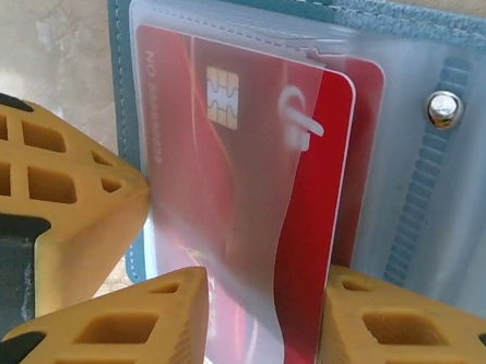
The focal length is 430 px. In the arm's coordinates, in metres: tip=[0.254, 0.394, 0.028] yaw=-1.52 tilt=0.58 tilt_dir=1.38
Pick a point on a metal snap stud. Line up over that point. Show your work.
Metal snap stud: at (443, 108)
Going straight down, the gripper lands at: (261, 284)
Error right in the picture: about 0.030 m
Error up in the picture: about 0.043 m
Picture right, in the arm's axes = (cos(yaw), sin(yaw)) = (cos(-1.52), sin(-1.52)) = (0.051, -0.999)
Picture up, in the arm's axes = (-sin(yaw), cos(yaw)) = (0.999, 0.051)
Move = error right * picture right + error up * picture up = 0.030 * (0.051, -0.999) + 0.043 * (0.999, 0.051) = (0.044, -0.028) m
Target = tip + move = (0.254, 0.394) + (0.044, -0.028) = (0.298, 0.366) m
Length of the move = sqrt(0.044^2 + (-0.028)^2) = 0.052 m
Lined up to begin with (within 0.02 m)? 0.052 >= 0.02, so no
